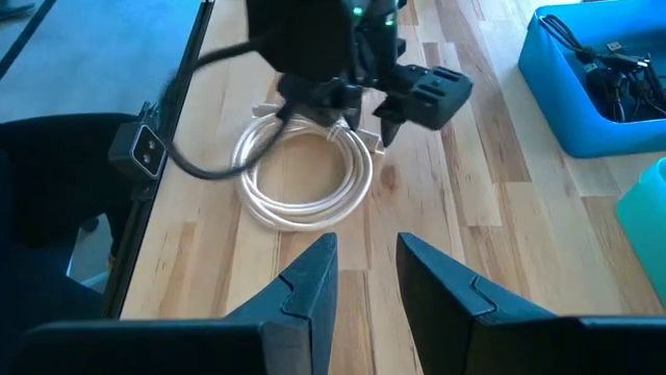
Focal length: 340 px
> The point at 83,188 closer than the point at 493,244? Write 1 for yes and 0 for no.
0
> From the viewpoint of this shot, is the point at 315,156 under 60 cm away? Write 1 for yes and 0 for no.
1
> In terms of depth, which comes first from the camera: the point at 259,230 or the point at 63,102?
The point at 259,230
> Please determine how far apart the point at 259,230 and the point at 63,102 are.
196.7 cm
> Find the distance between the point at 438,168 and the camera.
37.4 cm
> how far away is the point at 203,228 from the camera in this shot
34.7 cm
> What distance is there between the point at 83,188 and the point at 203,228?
18.1 cm
